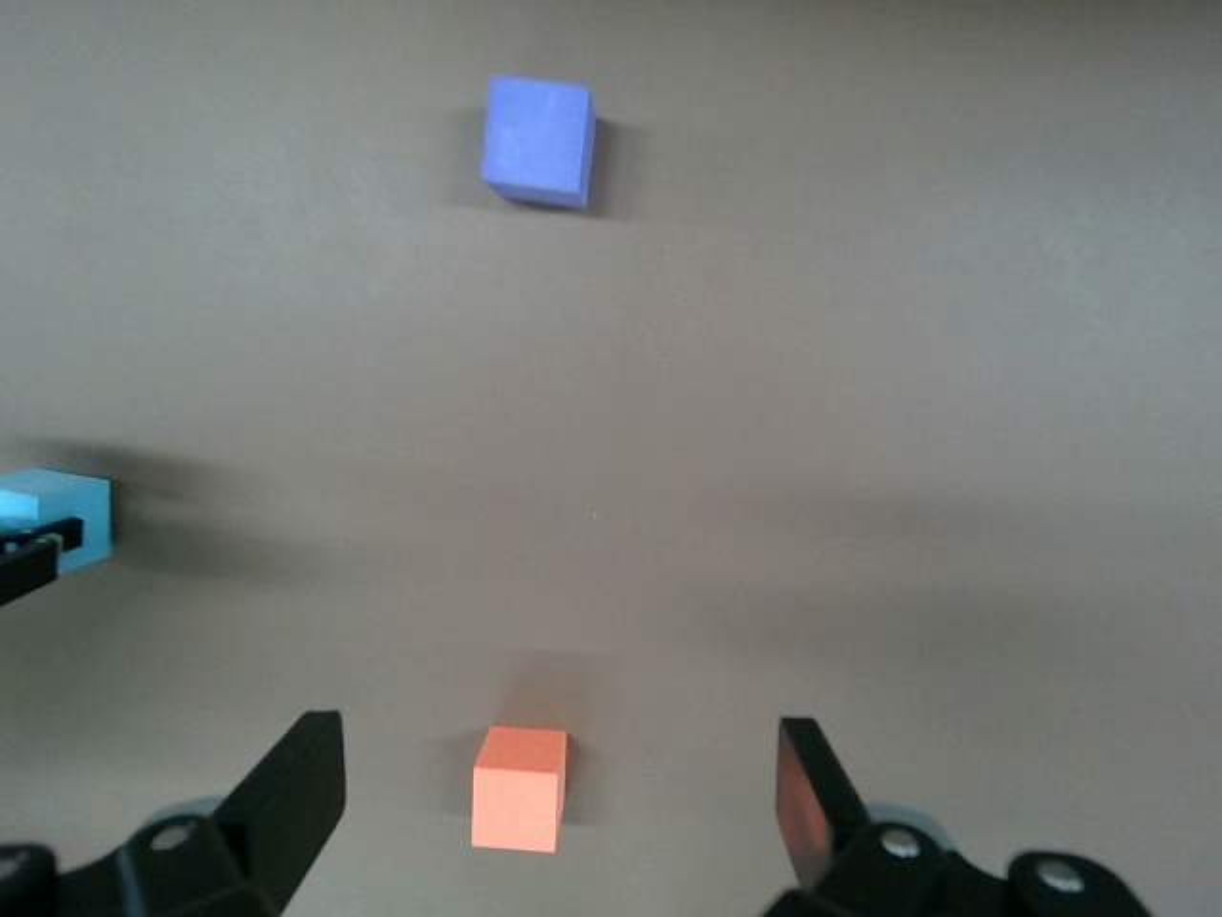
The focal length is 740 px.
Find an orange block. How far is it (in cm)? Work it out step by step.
Location: (520, 786)
Opposite edges: (473, 785), (566, 792)
Size in pixels = √((566 − 473)² + (792 − 785)²) = 93 px
Actual size ≈ 6.7 cm
Distance = focal length × actual size ÷ size in pixels = 740 × 6.7 ÷ 93 = 53.3 cm
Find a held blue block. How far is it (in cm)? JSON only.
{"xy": [54, 512], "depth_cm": 49.4}
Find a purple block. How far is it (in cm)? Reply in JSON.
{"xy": [539, 138], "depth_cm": 43.7}
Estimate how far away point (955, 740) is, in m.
0.57
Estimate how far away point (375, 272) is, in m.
0.52
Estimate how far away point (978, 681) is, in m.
0.56
